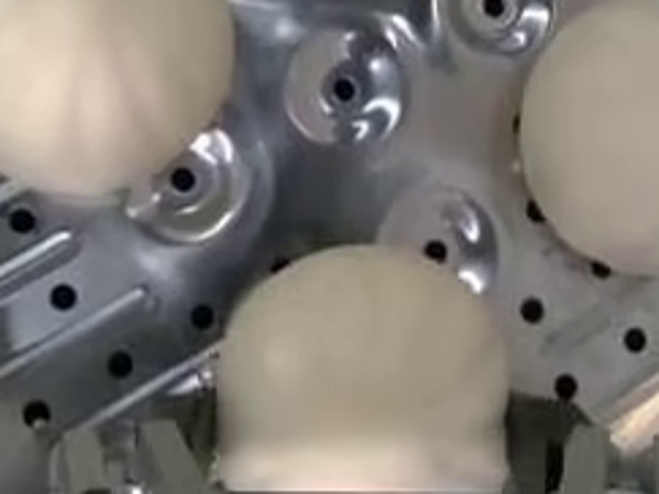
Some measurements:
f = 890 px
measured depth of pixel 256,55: 243 mm
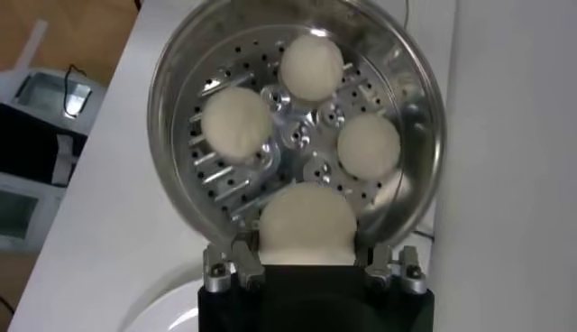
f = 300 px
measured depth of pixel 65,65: 1205 mm
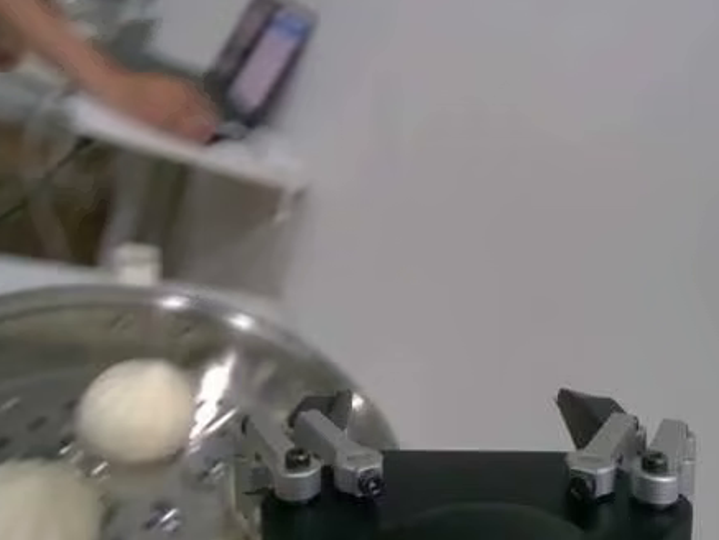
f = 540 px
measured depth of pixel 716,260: 371 mm
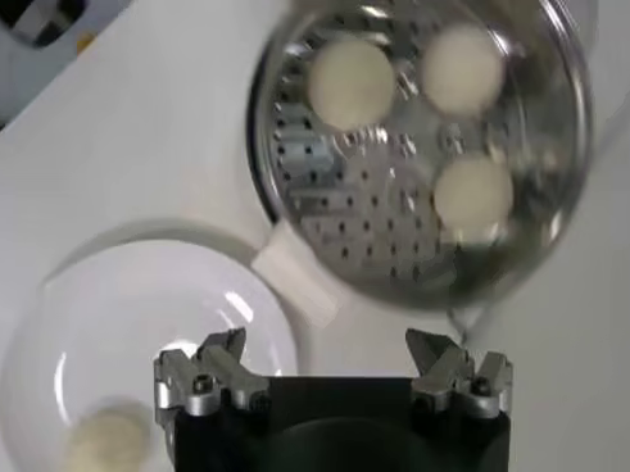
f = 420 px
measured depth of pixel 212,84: 491 mm
